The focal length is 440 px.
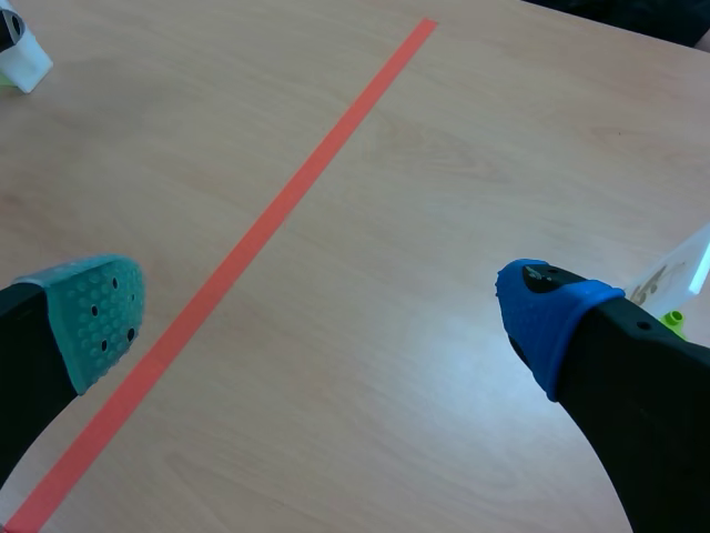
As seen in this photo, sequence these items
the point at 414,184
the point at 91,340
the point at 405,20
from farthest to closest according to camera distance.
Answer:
the point at 405,20, the point at 414,184, the point at 91,340

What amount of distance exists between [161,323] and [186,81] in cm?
28.3

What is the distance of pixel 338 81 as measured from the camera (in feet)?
1.547

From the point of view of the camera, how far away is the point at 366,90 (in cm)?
46.3

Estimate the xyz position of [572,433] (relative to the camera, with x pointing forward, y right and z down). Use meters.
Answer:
(0.291, 0.143, 0.114)

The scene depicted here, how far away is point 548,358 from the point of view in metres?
0.094

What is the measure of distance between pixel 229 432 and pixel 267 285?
11.2 cm

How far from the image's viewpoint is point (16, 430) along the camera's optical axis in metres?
0.076

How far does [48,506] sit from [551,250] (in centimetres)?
40.3

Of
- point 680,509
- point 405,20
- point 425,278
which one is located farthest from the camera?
point 405,20

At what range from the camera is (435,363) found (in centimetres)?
31.5

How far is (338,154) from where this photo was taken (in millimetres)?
417

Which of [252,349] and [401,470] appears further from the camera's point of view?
[252,349]

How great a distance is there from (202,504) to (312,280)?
0.559 ft

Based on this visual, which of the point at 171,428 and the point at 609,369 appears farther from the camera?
the point at 171,428

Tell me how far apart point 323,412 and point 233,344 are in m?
0.084

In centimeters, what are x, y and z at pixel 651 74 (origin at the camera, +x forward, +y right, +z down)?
(47.5, 32.2, -21.1)

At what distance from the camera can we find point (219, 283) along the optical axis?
34.7cm

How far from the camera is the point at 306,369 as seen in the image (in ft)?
1.030

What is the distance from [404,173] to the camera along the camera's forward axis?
405 millimetres

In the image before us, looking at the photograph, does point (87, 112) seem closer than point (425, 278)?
No

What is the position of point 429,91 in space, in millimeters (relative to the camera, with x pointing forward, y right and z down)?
(462, 72, -185)

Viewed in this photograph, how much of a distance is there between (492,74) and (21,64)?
493mm
